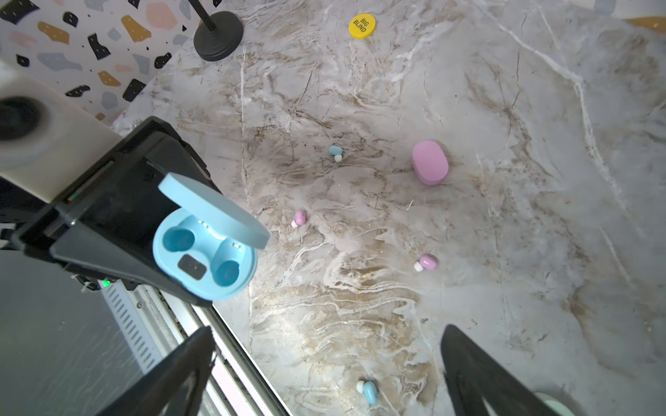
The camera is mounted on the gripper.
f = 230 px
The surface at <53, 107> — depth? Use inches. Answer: 4.0 in.
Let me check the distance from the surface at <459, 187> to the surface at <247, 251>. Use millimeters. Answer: 312 mm.
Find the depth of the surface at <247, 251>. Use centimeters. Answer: 13.0 cm.
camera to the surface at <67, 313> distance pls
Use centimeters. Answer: 42.2 cm.
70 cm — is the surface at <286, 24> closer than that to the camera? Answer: Yes.
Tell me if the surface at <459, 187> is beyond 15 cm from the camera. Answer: Yes.
